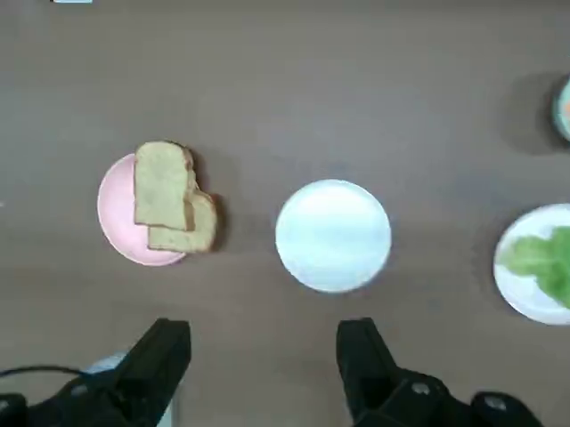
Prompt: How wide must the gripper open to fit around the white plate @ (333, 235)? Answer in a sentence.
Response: It's about 18.5 cm across.

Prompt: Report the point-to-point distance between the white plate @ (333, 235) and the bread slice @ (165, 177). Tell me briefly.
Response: Roughly 29.2 cm in a straight line.

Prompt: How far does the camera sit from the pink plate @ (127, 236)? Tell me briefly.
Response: 62.5 cm or so.

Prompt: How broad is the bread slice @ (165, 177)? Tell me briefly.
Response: Close to 10.8 cm.

